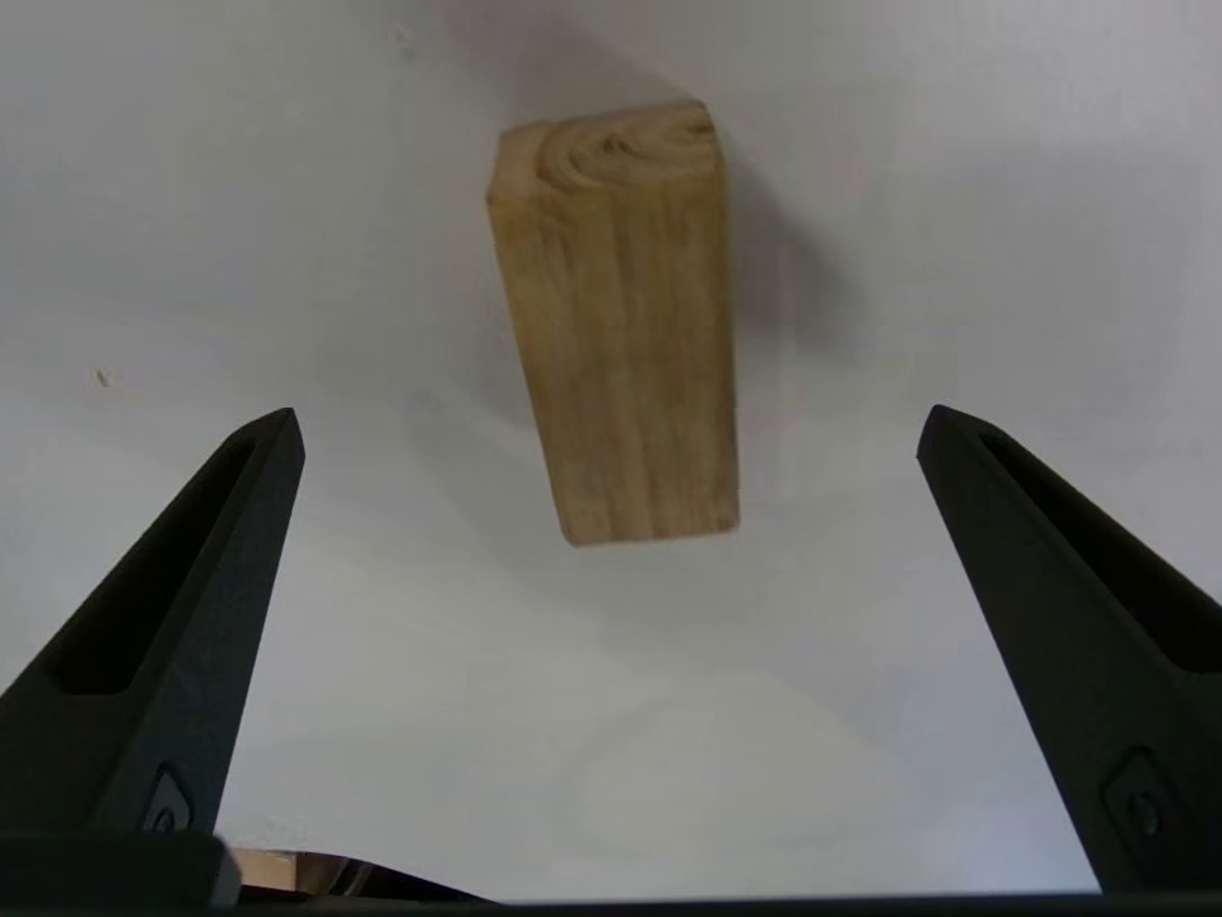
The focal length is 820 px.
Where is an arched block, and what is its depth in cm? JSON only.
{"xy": [616, 331], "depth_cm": 10.9}
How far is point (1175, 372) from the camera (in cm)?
15.0
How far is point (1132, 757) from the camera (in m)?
0.079
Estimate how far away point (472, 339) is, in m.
0.145
